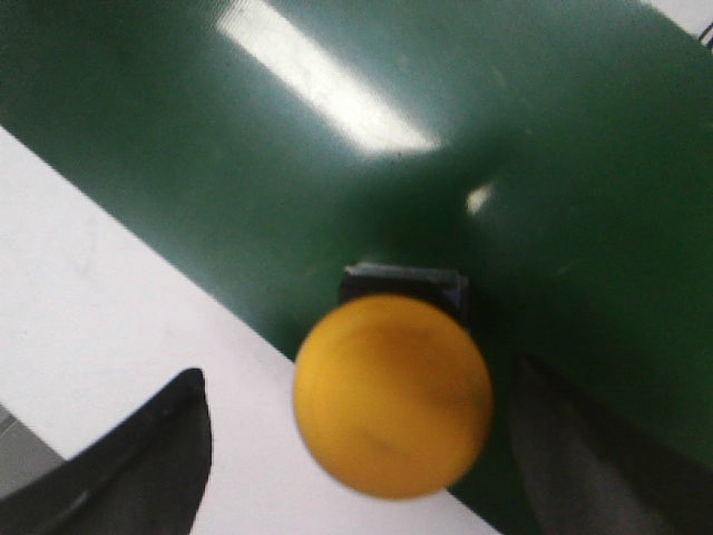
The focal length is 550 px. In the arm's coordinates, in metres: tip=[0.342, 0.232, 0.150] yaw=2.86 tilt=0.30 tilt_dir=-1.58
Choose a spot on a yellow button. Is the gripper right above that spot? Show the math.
Yellow button: pixel (394, 392)
Going straight down, the gripper lands at: (367, 405)
Offset right in the picture ≈ 0.006 m
Offset up in the picture ≈ 0.007 m
Picture right, in the arm's axes = (cos(yaw), sin(yaw)) = (cos(2.86), sin(2.86)) = (-0.961, 0.278)
Picture up, in the arm's axes = (-sin(yaw), cos(yaw)) = (-0.278, -0.961)
Move = offset right × picture right + offset up × picture up = 0.006 × (-0.961, 0.278) + 0.007 × (-0.278, -0.961) = (-0.008, -0.005) m
Goal = tip + move = (0.342, 0.232) + (-0.008, -0.005) = (0.334, 0.227) m
Length of the move = √((-0.008)² + (-0.005)²) = 0.009 m
Lined up (within 0.02 m)? 0.009 < 0.02, so yes
